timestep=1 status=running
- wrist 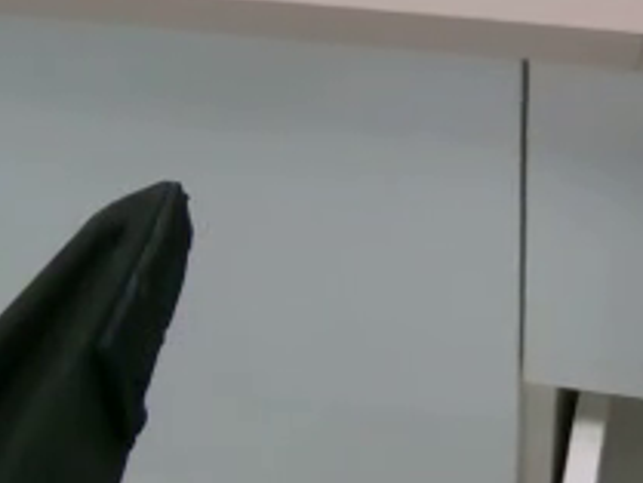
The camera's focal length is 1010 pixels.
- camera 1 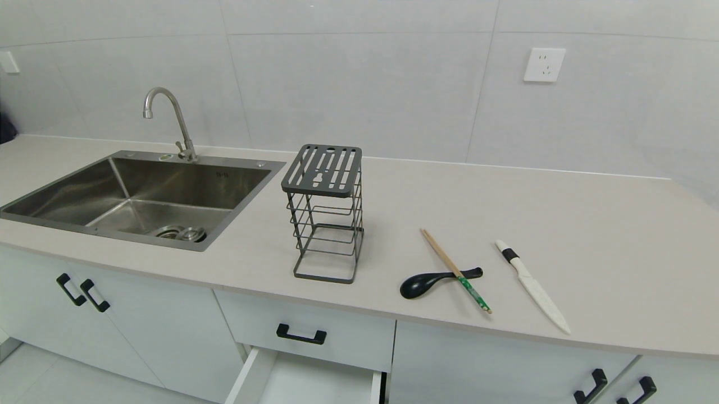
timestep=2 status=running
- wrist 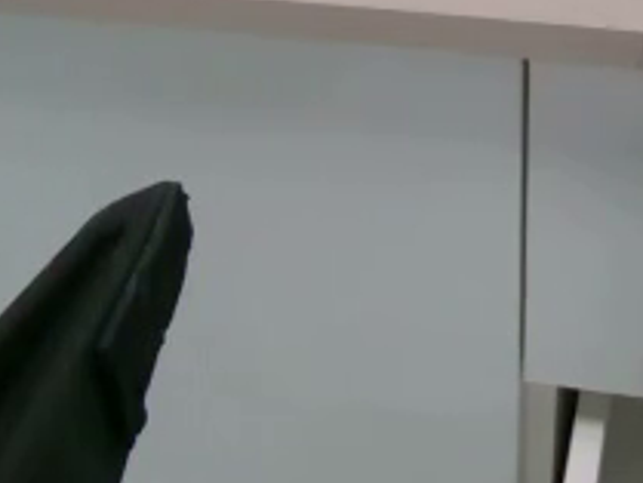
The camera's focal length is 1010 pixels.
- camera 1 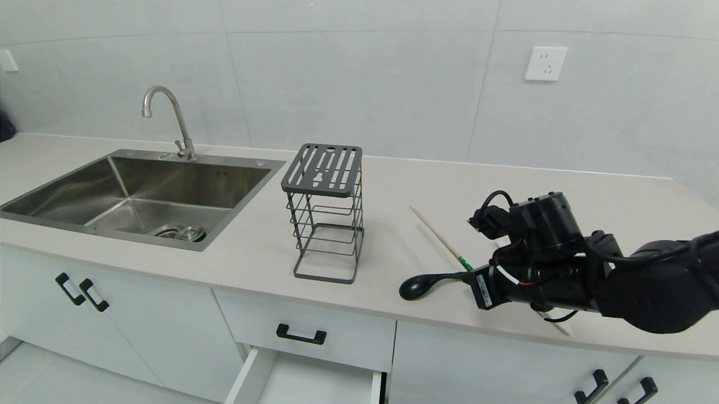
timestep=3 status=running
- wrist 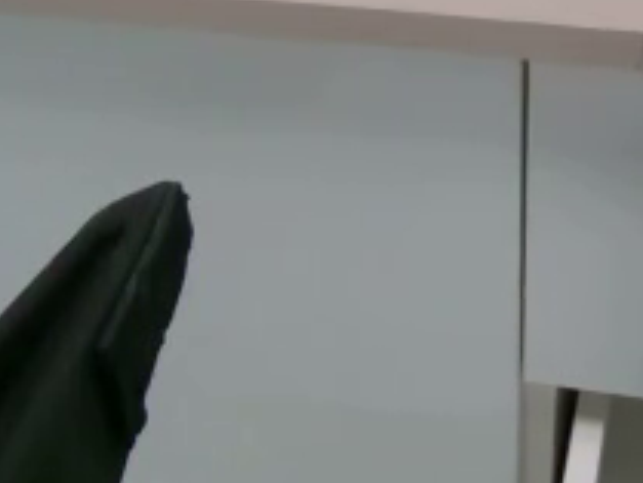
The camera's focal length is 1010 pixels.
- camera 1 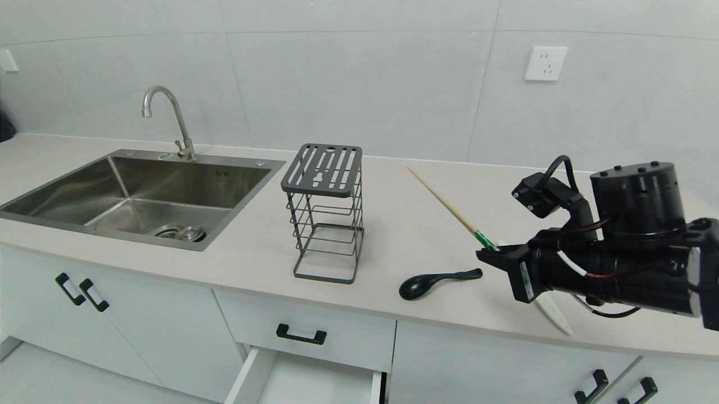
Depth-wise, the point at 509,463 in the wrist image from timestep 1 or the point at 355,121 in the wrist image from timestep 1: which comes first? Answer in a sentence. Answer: Out of the point at 509,463 in the wrist image from timestep 1 and the point at 355,121 in the wrist image from timestep 1, closest to the camera is the point at 355,121 in the wrist image from timestep 1.
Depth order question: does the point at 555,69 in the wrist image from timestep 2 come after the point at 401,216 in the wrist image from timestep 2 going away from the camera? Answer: no
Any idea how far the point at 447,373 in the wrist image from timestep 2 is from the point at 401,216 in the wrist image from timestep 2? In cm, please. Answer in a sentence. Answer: The 3D distance between the point at 447,373 in the wrist image from timestep 2 and the point at 401,216 in the wrist image from timestep 2 comes to 11.1 cm.
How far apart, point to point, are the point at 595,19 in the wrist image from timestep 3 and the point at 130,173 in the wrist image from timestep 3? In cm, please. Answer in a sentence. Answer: The point at 130,173 in the wrist image from timestep 3 lies at a distance from the point at 595,19 in the wrist image from timestep 3 of about 25.0 cm.
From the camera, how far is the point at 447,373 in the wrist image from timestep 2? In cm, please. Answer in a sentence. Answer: In camera coordinates, the point at 447,373 in the wrist image from timestep 2 has a depth of 55.1 cm.
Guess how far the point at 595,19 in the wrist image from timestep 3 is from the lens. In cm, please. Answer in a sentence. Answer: The distance between the lens and the point at 595,19 in the wrist image from timestep 3 is 38.1 cm.
